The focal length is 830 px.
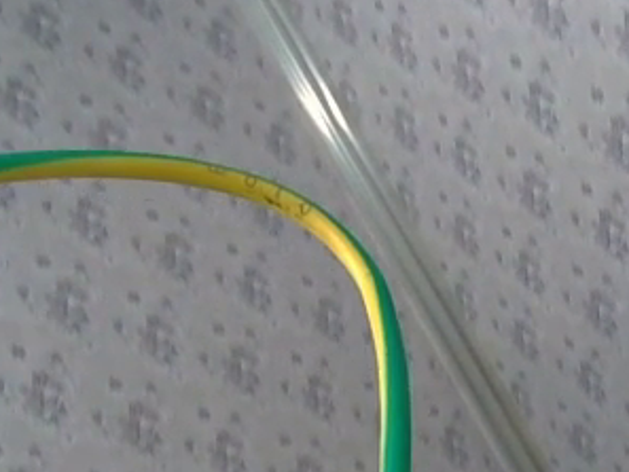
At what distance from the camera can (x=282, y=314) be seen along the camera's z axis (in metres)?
0.866

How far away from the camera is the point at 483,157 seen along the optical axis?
0.817 meters

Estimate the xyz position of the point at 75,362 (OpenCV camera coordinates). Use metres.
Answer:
(-0.214, 0.116, 0.760)

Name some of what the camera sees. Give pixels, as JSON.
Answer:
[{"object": "green-yellow cable", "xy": [392, 466]}]

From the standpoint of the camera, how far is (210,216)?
0.871m

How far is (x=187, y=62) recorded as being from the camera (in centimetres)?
92.2

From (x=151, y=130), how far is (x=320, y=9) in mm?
224

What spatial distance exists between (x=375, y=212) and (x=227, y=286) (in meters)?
0.199

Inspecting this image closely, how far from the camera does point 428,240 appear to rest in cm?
92.7

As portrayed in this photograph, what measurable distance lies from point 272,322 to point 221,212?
12.5cm

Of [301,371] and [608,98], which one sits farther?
[301,371]

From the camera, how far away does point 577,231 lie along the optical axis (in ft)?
2.484

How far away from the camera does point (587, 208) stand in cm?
73.9

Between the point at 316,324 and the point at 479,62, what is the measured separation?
31.3 centimetres

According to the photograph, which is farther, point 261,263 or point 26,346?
point 261,263

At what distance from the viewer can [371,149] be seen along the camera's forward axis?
0.947 metres

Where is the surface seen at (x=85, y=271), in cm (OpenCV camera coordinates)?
(-21.1, 3.6, 79.5)

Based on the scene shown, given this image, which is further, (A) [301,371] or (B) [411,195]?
(B) [411,195]
